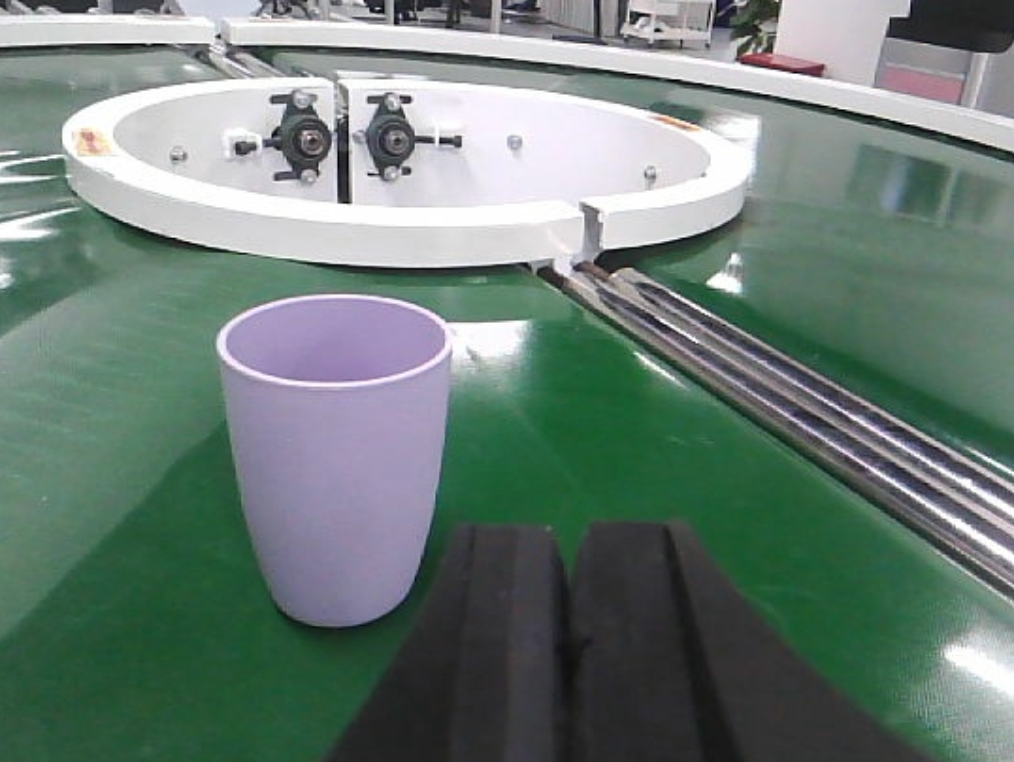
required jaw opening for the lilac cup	3 inches.
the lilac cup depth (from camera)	12 inches.
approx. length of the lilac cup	5 inches.
